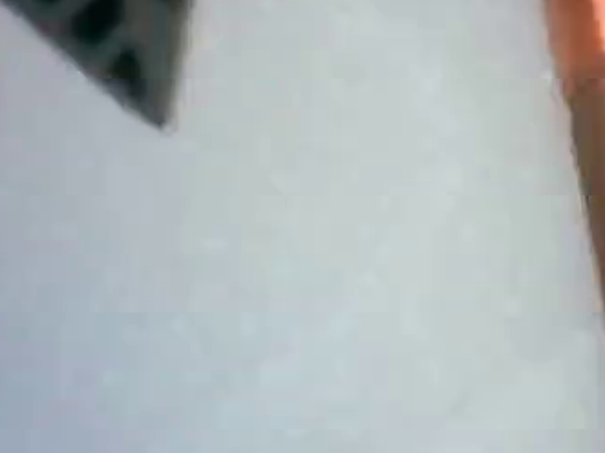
The surface at column 125, row 296 is at a depth of sixteen centimetres.
The surface at column 22, row 426 is at a depth of eighteen centimetres.
distance from the surface at column 148, row 444 to the surface at column 125, row 296 is roughly four centimetres
From the surface at column 22, row 426 to the surface at column 194, row 399 it is four centimetres.
The distance between the lens and the surface at column 148, row 444 is eighteen centimetres.
